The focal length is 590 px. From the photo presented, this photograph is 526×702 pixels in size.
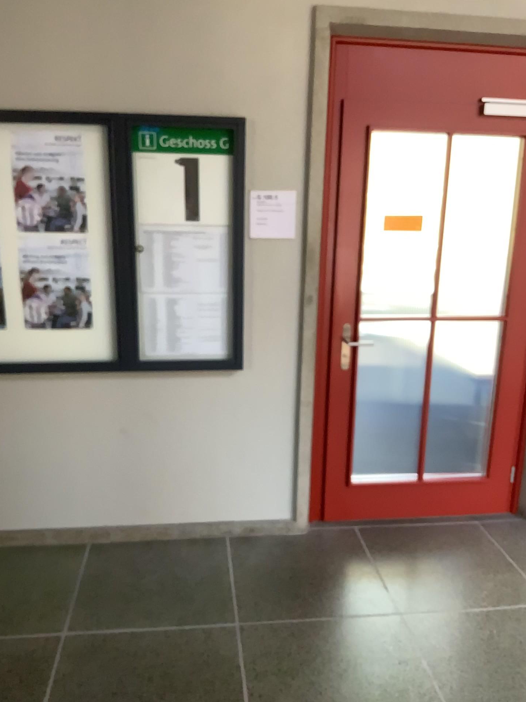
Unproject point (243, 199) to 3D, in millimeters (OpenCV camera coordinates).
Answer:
(-87, -684, 2680)

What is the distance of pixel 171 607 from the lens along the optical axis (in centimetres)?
248

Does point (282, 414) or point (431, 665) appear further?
point (282, 414)

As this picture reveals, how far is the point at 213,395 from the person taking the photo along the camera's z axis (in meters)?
2.90

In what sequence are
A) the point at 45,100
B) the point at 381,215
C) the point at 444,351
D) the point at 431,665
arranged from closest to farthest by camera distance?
the point at 431,665 → the point at 45,100 → the point at 381,215 → the point at 444,351

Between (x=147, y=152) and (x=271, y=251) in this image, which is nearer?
(x=147, y=152)

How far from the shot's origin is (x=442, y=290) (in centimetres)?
293

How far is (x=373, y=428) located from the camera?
10.2 feet

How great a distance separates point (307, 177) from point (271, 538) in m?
1.75

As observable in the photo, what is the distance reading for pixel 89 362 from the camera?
108 inches

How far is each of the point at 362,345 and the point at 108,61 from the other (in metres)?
1.72

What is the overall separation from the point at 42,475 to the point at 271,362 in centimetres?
124

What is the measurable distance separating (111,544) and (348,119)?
2307 mm

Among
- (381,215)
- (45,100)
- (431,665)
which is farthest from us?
(381,215)

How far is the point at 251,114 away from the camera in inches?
102

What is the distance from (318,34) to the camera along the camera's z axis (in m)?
2.52

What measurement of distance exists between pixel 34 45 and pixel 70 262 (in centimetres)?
90

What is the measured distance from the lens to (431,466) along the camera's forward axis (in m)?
3.22

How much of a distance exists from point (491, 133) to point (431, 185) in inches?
14.7

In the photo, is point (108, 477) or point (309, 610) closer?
point (309, 610)

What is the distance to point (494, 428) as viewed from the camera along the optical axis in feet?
10.5

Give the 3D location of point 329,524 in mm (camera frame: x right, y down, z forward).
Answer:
(344, 903, 3104)

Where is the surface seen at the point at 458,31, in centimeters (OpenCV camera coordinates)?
(87, -142, 262)
